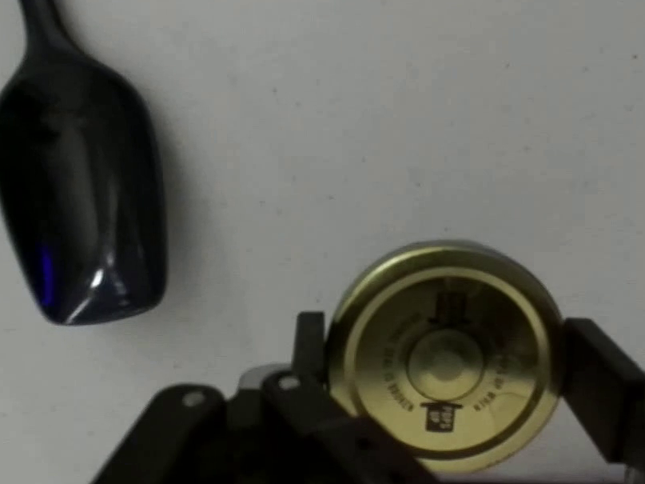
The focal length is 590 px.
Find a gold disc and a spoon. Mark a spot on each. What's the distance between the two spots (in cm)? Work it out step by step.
Gold disc: at (443, 336), depth ≈ 15.7 cm
Spoon: at (70, 132), depth ≈ 18.3 cm
Gap across the image ≈ 12.7 cm
Depth gap = 18.3 - 15.7 = 2.6 cm
Distance = √(gap across the image² + depth gap²) = √(12.7² + 2.6²) = 13.0 cm
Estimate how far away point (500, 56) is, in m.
0.199
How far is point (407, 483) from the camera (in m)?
0.086
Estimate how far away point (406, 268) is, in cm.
14.9
